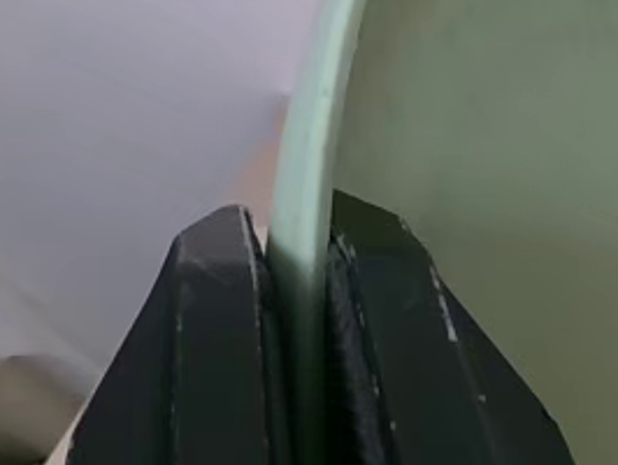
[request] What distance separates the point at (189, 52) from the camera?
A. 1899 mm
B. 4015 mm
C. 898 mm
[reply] C
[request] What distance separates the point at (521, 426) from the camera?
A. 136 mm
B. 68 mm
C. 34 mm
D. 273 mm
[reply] B
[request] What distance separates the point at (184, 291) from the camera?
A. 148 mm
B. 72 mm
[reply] B
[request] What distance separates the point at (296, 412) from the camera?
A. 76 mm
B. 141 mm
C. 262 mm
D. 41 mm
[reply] A
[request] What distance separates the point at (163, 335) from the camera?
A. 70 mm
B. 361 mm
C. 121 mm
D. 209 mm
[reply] A
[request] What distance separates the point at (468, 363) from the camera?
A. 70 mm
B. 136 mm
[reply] A
